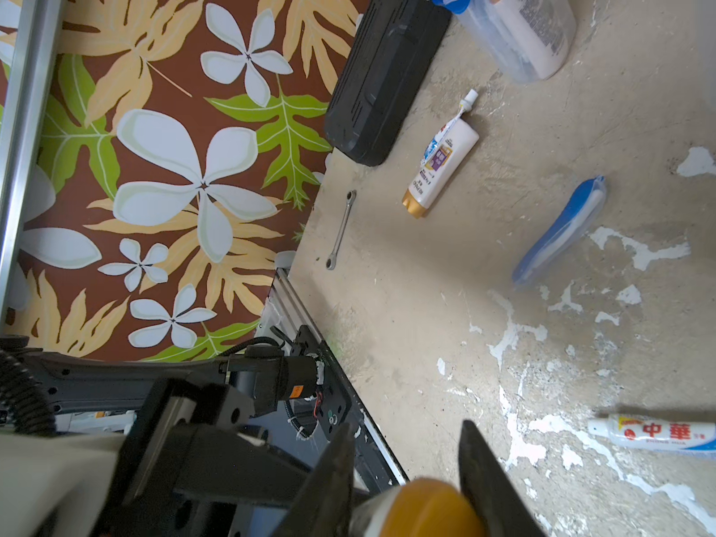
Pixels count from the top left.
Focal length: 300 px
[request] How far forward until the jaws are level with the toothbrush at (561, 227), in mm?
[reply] 185 mm
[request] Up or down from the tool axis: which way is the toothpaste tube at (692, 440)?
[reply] down
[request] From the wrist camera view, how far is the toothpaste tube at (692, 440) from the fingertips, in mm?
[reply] 202 mm
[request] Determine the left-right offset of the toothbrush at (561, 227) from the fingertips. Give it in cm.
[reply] right: 13.5 cm
